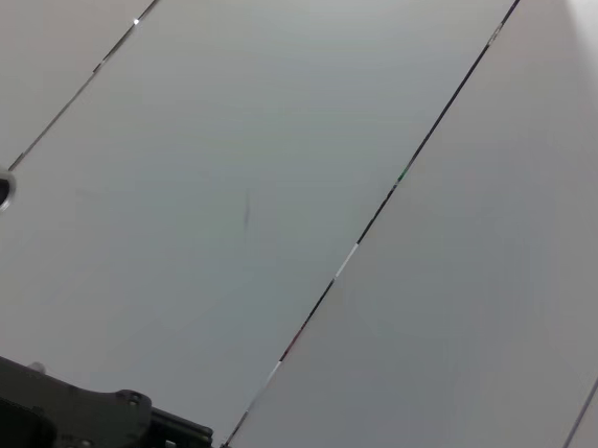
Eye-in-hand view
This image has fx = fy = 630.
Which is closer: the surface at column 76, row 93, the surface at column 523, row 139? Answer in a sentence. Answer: Of the surface at column 76, row 93 and the surface at column 523, row 139, the shallower in depth is the surface at column 76, row 93.
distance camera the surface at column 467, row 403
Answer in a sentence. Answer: The estimated depth of the surface at column 467, row 403 from the camera is 27.1 inches.
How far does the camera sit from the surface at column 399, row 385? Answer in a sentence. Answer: From the lens, the surface at column 399, row 385 is about 29.0 inches away.
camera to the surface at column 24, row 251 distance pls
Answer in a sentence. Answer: From the viewpoint of this photo, the surface at column 24, row 251 is 26.4 inches away.
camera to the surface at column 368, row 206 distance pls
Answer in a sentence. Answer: The surface at column 368, row 206 sits 35.0 inches from the camera.
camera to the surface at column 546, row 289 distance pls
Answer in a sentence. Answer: The distance between the lens and the surface at column 546, row 289 is 26.9 inches.
